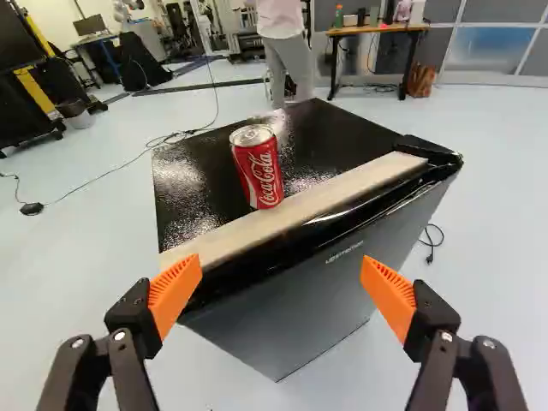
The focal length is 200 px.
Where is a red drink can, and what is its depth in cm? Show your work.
Pixel: (263, 177)
Edge pixels: (251, 125), (266, 208)
Span in pixels = sqrt((266 - 251)**2 + (208 - 125)**2) = 84 px
Real span ~ 11.3 cm
Depth = focal length * real span / span in pixels = 200 * 11.3 / 84 = 26.9 cm
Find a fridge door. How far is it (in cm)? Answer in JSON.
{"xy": [300, 300], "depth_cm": 34.9}
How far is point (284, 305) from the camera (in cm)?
33.3
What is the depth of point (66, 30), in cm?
421.9
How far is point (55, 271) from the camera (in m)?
1.249
